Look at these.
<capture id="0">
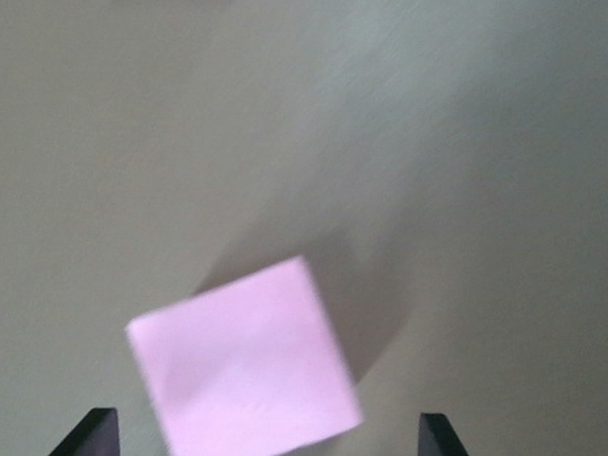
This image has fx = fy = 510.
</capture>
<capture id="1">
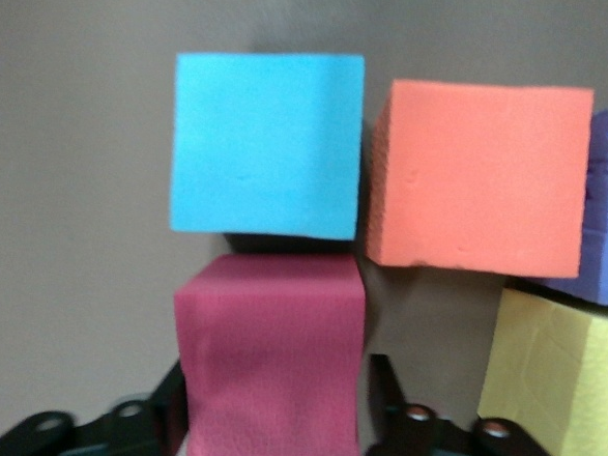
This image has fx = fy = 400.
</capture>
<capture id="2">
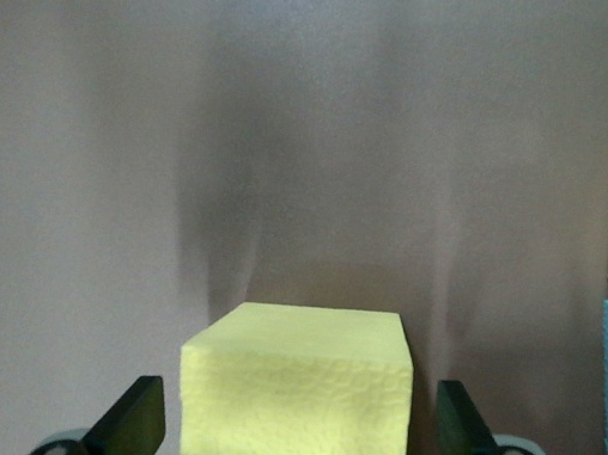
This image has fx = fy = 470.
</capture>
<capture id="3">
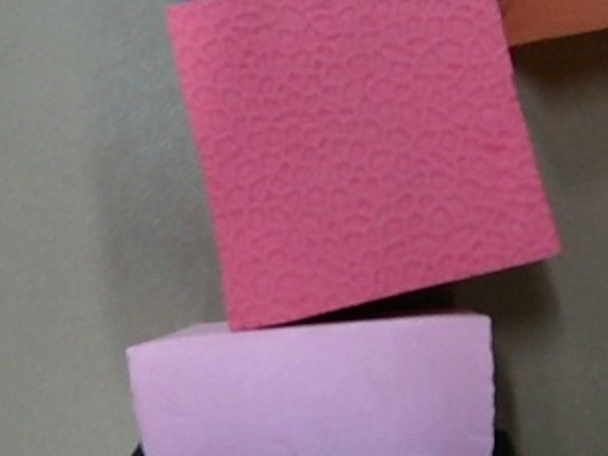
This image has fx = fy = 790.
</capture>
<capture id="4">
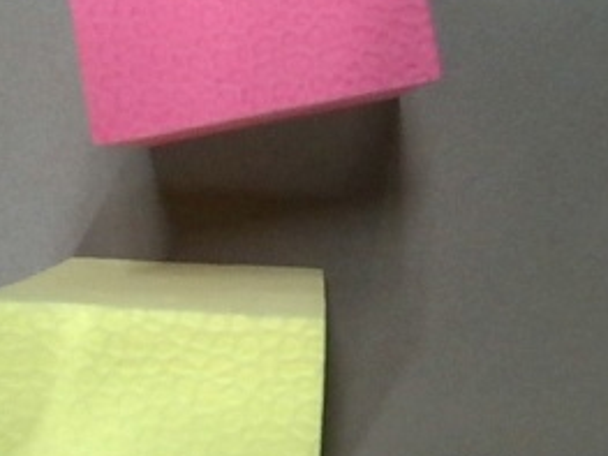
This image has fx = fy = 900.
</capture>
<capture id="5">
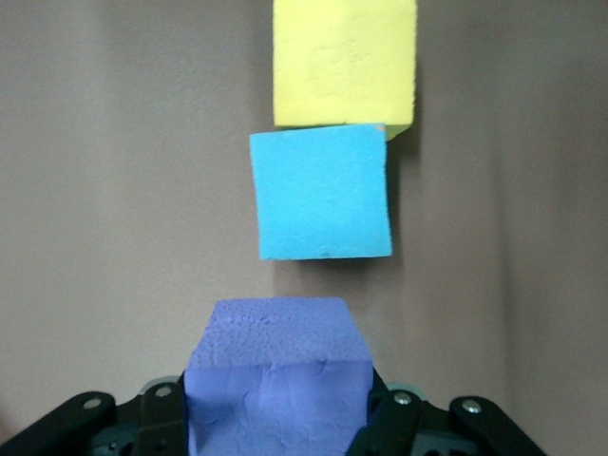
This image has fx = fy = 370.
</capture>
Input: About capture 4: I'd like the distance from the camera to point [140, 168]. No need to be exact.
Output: 21cm
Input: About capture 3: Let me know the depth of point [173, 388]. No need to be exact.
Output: 14cm
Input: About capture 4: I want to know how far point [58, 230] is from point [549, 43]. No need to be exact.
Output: 12cm
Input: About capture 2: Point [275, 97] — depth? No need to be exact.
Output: 18cm
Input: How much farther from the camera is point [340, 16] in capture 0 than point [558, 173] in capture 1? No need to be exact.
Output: 12cm
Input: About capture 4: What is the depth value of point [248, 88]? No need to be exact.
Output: 15cm
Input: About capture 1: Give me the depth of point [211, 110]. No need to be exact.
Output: 13cm
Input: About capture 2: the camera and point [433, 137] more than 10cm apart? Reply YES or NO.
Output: YES
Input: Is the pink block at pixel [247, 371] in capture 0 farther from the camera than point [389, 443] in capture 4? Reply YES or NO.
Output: NO
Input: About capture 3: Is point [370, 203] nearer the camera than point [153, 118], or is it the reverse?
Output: point [370, 203]
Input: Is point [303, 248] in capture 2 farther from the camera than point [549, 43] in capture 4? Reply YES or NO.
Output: NO
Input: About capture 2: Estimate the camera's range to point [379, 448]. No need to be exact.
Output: 11cm
